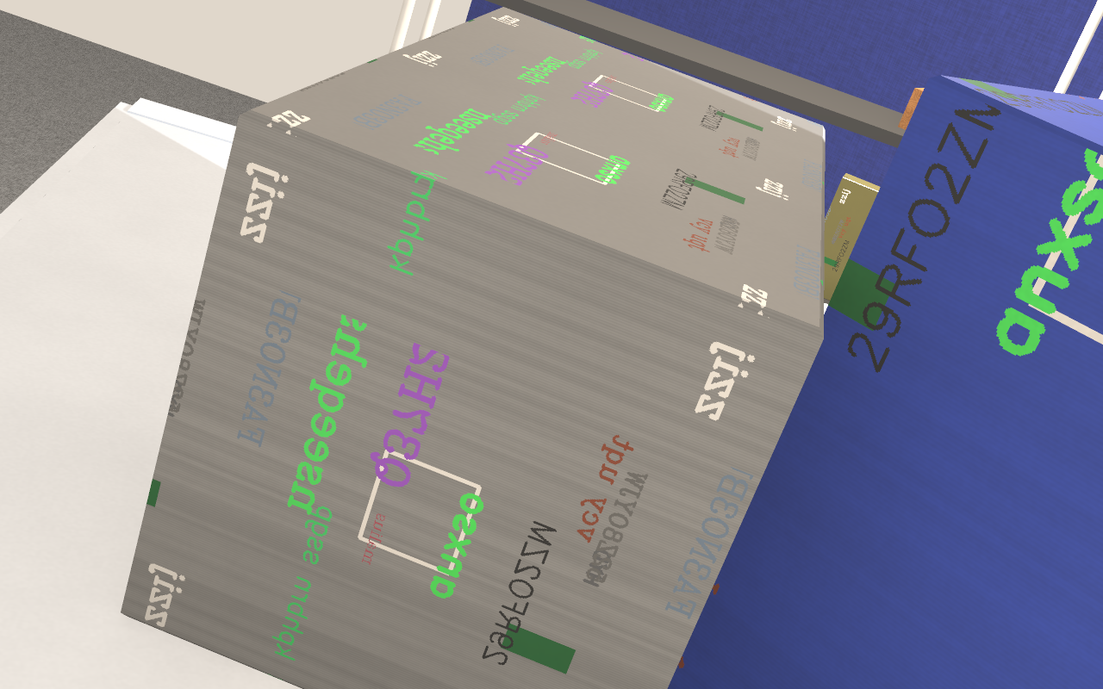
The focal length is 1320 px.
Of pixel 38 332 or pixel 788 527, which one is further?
pixel 38 332

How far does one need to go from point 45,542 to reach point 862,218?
1.719m

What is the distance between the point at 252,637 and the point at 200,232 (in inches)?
5.74

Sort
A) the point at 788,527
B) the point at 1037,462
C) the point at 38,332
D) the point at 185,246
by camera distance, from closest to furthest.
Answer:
the point at 1037,462 < the point at 788,527 < the point at 38,332 < the point at 185,246

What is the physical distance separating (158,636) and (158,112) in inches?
8.62

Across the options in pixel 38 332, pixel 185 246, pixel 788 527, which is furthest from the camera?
pixel 185 246

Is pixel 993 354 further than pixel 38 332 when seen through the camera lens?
No

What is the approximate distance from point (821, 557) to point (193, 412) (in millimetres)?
83

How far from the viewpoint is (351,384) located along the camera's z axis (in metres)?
0.153

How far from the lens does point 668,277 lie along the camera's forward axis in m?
0.142

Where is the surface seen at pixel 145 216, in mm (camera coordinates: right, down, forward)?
(-90, -28, 292)

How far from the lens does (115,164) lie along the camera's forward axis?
0.314 metres

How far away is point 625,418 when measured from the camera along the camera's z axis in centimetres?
14.8

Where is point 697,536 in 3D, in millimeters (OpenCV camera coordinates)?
(17, 22, 151)

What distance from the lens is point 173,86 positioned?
14.772 feet

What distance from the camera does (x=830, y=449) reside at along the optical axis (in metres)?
0.172

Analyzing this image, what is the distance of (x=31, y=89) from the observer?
158.24 inches

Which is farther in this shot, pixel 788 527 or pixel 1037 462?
pixel 788 527

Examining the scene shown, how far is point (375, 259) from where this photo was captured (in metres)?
0.148

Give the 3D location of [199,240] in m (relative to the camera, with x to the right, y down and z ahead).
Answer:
(-0.077, -0.023, 0.289)

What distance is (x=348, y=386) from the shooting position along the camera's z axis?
0.154 metres
